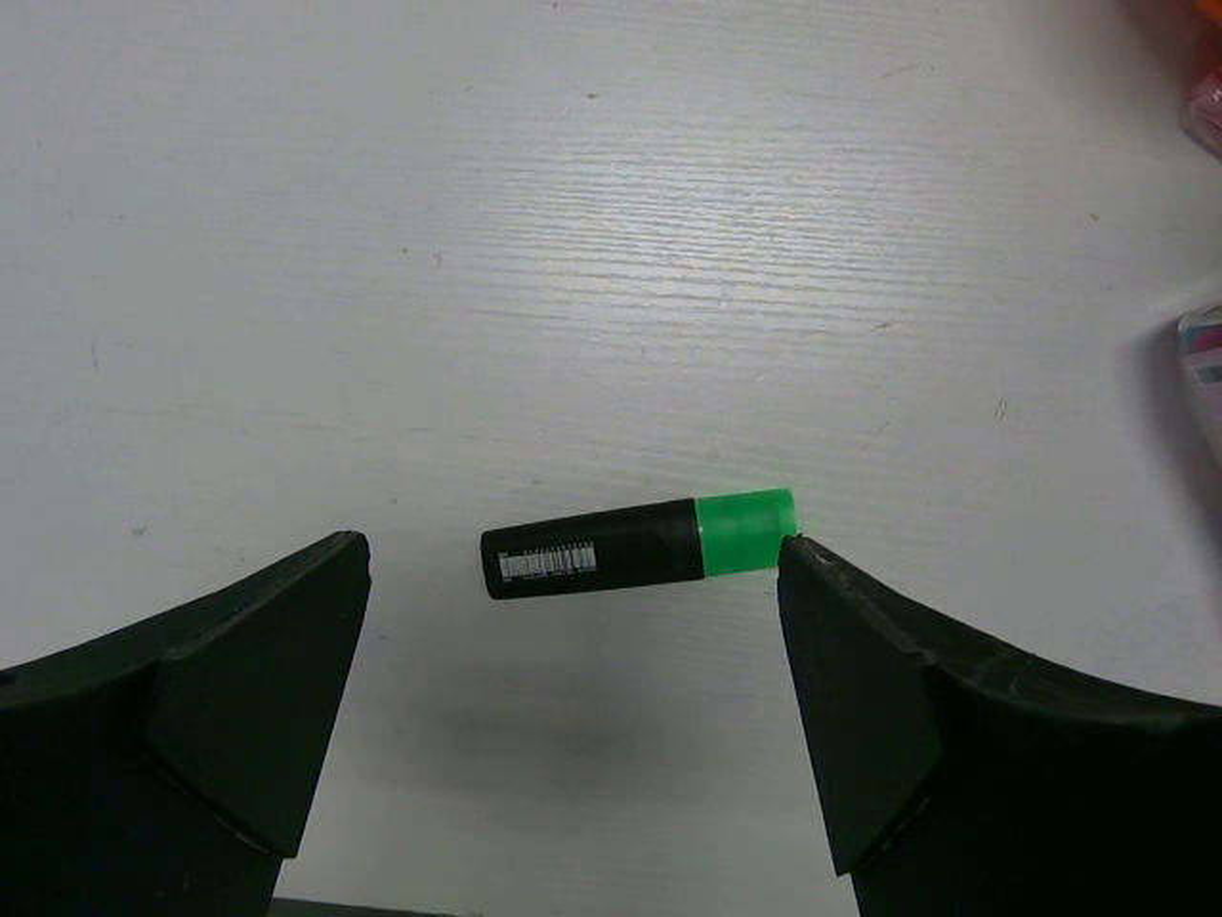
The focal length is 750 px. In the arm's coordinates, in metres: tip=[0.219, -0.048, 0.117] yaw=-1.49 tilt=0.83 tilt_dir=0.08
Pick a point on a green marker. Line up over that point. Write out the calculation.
Green marker: pixel (640, 545)
Where the gripper would land: (583, 496)
Gap right in the image ≈ 0.020 m
Gap up in the image ≈ -0.015 m
Image right, in the arm's axes = (cos(yaw), sin(yaw)) = (cos(-1.49), sin(-1.49)) = (0.081, -0.997)
Image up, in the arm's axes = (-sin(yaw), cos(yaw)) = (0.997, 0.081)
Move = gap right × image right + gap up × image up = 0.020 × (0.081, -0.997) + (-0.015) × (0.997, 0.081) = (-0.013, -0.021) m
New position = tip + move = (0.219, -0.048) + (-0.013, -0.021) = (0.206, -0.069) m
Length of the move = √((-0.013)² + (-0.021)²) = 0.025 m
Lined up before the move (within 0.02 m)? 0.025 ≥ 0.02, so no
